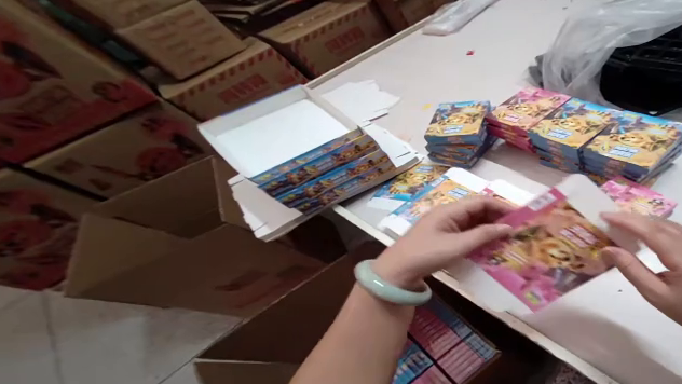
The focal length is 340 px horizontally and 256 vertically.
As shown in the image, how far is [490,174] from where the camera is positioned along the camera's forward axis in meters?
0.56

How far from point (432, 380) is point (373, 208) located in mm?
726

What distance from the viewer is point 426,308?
3.559 feet

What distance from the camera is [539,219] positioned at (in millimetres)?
267

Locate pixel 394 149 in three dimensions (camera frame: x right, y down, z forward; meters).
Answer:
(0.101, -0.116, 0.739)

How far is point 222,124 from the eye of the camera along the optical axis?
79.2 cm

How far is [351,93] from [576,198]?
878mm

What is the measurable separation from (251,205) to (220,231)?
0.63 meters

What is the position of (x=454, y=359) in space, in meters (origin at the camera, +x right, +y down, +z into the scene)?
(0.285, 0.631, 0.916)

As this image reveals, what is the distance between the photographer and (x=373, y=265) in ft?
0.98

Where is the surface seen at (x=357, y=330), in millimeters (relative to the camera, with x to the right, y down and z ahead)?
(11, 152, 302)

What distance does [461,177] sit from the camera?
0.56m

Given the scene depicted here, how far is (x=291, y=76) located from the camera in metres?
1.51

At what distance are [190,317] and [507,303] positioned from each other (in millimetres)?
2009

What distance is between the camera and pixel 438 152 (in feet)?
2.16

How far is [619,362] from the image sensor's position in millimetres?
274

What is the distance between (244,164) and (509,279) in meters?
0.58
